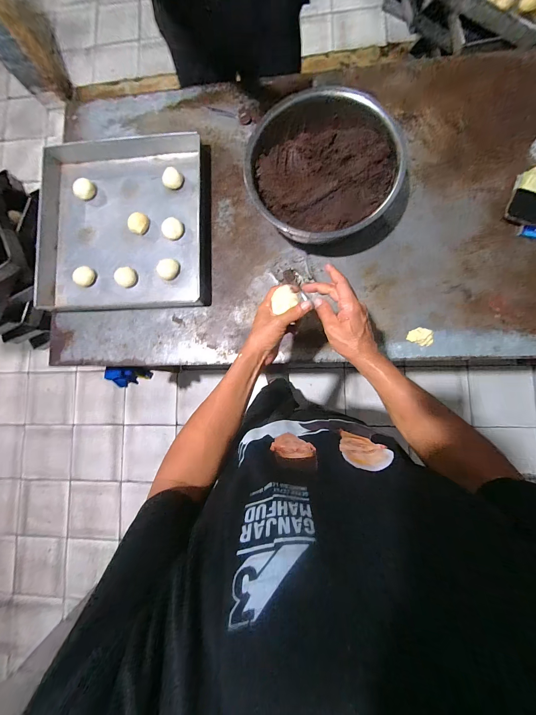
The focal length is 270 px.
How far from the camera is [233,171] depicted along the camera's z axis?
2.426ft

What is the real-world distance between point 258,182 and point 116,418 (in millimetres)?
1340

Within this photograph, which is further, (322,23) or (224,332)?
(322,23)

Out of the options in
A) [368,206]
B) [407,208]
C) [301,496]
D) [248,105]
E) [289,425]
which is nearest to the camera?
[301,496]

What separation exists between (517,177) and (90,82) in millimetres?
2633

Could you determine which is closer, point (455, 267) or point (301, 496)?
point (301, 496)

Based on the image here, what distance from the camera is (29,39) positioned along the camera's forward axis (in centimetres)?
147.8

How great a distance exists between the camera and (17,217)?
2.797 feet

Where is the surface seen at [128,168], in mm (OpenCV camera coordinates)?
(-403, -546, 779)

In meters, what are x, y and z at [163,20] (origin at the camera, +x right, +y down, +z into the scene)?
(-0.281, -0.909, 0.727)

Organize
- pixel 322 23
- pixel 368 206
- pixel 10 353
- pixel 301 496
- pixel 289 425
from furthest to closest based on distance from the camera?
pixel 322 23 → pixel 10 353 → pixel 368 206 → pixel 289 425 → pixel 301 496

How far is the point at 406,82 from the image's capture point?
2.391 feet

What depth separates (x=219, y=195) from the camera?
74.0cm

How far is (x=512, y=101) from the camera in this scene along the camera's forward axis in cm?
72.5

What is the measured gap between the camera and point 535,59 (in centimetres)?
69.0

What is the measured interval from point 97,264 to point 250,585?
0.853m

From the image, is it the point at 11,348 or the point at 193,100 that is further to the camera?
the point at 11,348

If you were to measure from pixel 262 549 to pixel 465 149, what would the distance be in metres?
0.987

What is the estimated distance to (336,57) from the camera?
62.76 inches

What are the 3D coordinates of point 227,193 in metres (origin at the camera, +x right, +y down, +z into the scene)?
(-0.112, -0.451, 0.741)

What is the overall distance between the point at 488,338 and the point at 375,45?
2.083 m

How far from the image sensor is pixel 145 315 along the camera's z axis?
2.397ft

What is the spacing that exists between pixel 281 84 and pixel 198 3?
10.38 inches
